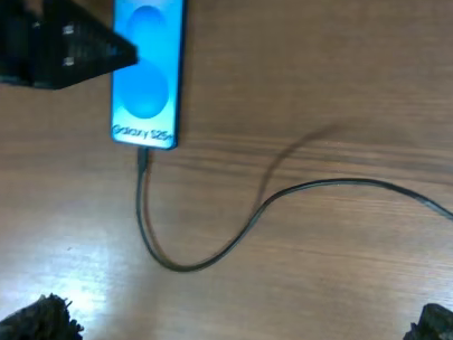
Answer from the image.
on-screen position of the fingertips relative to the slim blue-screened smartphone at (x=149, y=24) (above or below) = below
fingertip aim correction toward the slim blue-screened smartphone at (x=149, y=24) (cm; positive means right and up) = -9.3, 6.9
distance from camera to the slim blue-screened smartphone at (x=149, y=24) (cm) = 34.0
